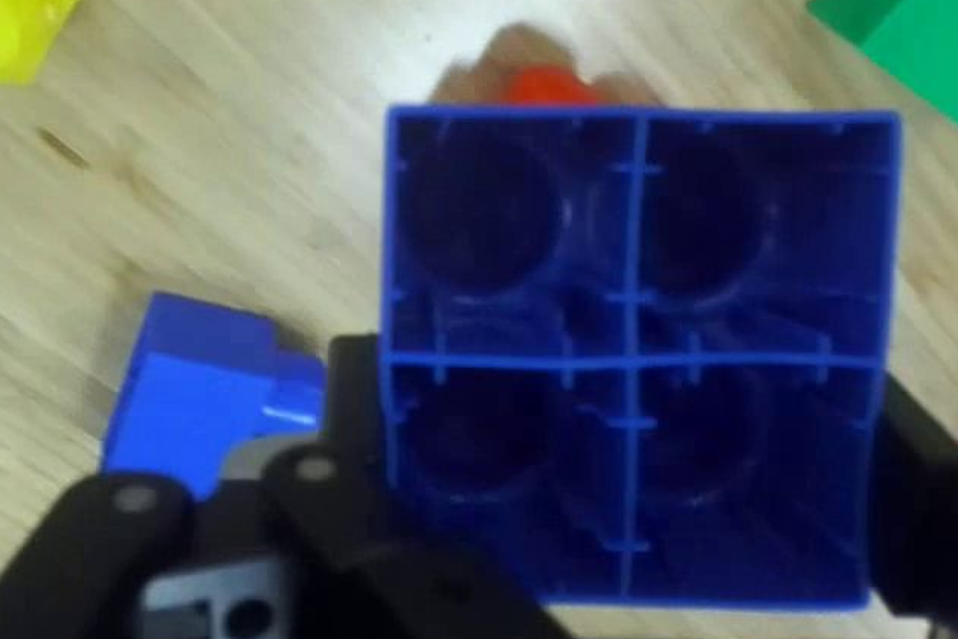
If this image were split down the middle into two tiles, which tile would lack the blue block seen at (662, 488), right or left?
Left.

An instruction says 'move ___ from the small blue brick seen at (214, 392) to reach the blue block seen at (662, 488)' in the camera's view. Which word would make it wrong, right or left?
Left.

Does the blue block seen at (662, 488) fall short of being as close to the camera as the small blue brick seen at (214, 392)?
No.

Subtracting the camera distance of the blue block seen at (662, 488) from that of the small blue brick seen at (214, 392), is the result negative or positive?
Positive.

